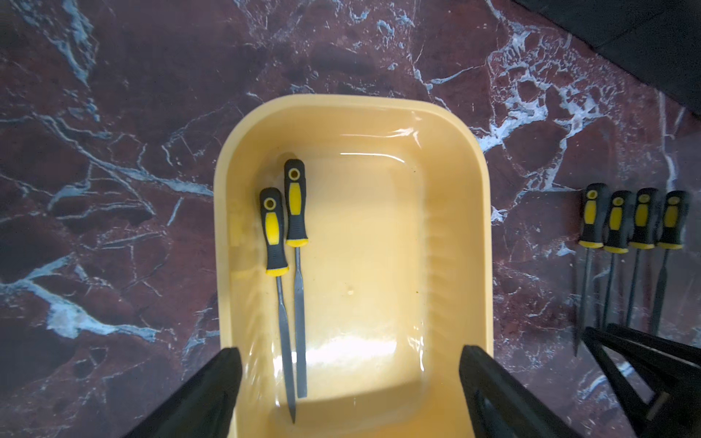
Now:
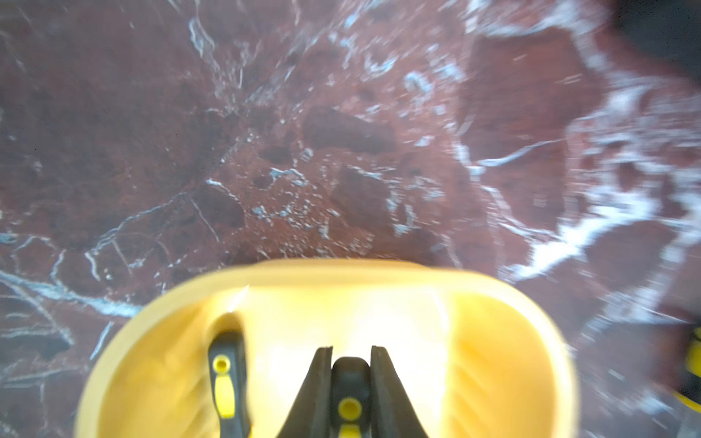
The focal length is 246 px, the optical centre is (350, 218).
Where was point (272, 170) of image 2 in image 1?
[291, 86]
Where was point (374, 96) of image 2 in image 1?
[357, 35]
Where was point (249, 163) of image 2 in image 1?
[276, 81]
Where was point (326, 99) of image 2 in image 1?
[325, 37]
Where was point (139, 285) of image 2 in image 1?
[201, 169]
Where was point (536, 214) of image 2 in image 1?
[472, 116]
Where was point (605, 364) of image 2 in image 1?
[530, 222]
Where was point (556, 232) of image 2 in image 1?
[487, 129]
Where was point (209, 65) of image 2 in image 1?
[244, 13]
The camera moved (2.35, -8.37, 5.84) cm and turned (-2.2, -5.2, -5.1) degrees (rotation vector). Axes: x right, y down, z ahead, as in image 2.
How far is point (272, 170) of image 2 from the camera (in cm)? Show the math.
In image 1: (291, 86)
Lens distortion: small, but non-square pixels can throw off triangulation
Depth ~ 13.5 cm
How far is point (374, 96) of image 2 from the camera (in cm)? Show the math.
In image 1: (357, 35)
Lens distortion: small, but non-square pixels can throw off triangulation
Depth ~ 13.9 cm
